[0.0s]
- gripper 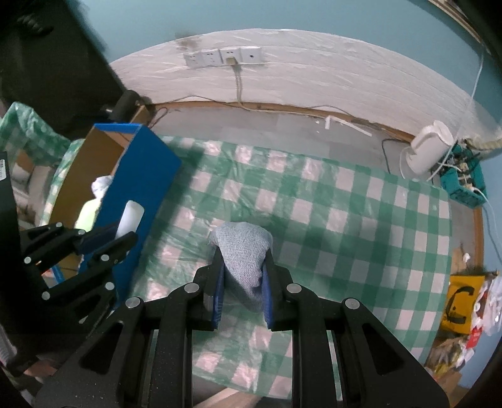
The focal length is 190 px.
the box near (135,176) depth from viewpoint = 24.0 centimetres
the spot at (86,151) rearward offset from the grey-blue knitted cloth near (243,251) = 21.0 centimetres
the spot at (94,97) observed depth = 67.7 centimetres
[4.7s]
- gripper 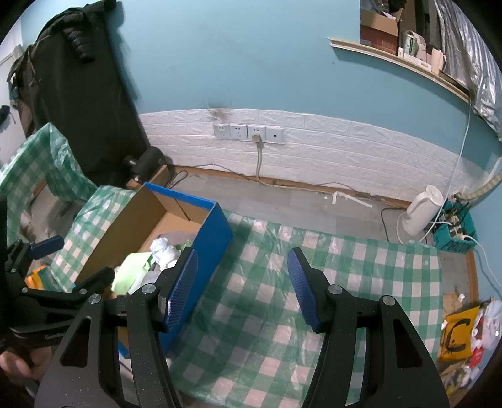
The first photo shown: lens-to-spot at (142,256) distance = 28.3 centimetres
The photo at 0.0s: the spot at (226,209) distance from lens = 30.9 centimetres
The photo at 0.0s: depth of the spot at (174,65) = 68.2 centimetres
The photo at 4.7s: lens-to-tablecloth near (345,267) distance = 34.8 centimetres
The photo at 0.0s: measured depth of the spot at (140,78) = 77.7 centimetres
